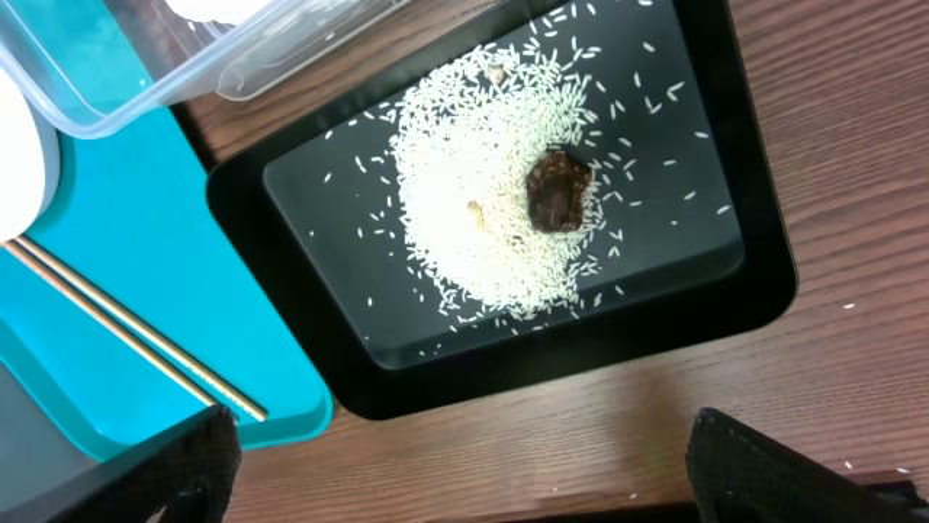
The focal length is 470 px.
To get my fingers lined up with the black tray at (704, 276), which way and how far do I move sideways, in centimetres? 13.7 right
What is the depth value of the black tray, in centimetres? 26.5
